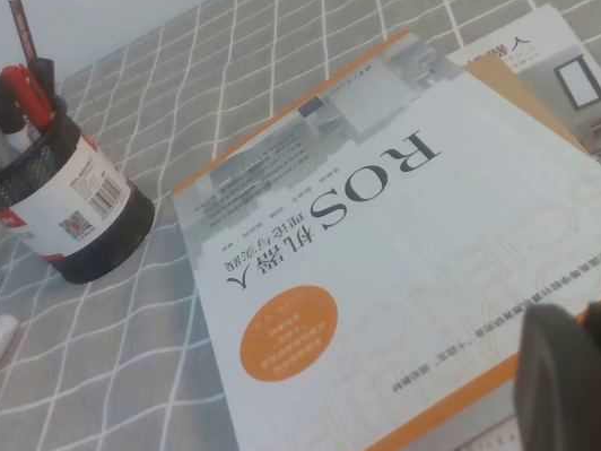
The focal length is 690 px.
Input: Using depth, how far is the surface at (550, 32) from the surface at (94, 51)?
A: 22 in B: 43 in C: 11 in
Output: A
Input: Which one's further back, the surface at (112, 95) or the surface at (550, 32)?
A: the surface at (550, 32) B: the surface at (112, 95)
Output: B
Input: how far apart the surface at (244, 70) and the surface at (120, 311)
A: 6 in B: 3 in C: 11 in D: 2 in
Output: C
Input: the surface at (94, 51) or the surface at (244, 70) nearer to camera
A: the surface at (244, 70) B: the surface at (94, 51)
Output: A
